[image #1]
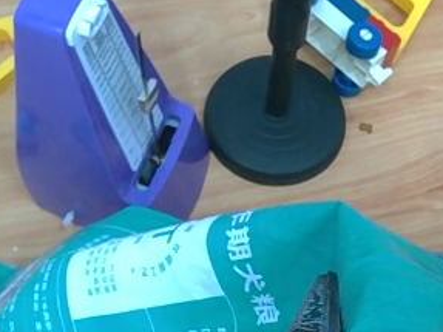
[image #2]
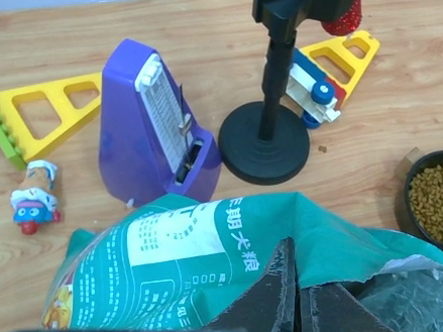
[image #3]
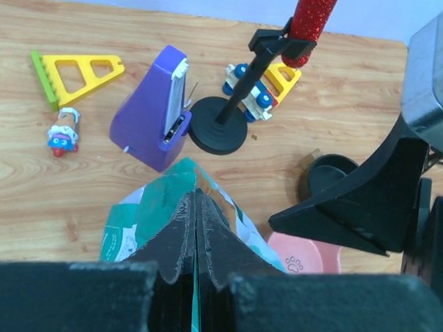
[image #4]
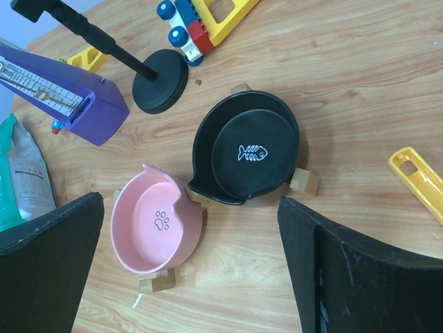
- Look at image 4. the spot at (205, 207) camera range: 382mm.
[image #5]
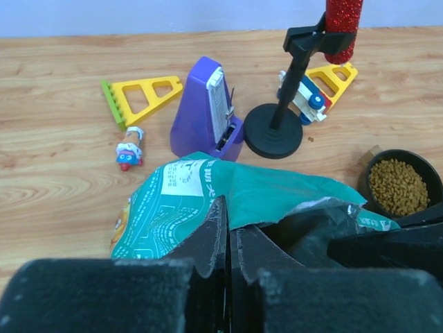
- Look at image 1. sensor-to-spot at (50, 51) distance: 339mm.
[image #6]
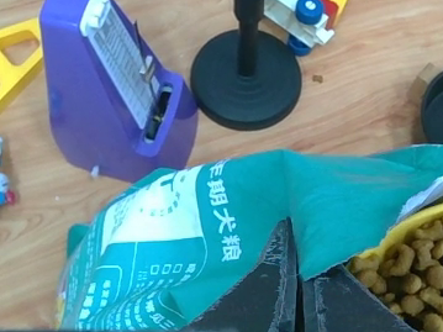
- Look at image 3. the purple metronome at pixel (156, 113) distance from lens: 421mm.
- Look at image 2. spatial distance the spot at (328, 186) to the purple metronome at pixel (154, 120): 234mm.
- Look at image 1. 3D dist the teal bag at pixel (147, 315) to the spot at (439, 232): 359mm.
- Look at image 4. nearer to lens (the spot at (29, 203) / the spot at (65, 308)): The spot at (65, 308).
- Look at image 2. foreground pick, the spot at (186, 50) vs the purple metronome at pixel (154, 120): The purple metronome at pixel (154, 120).
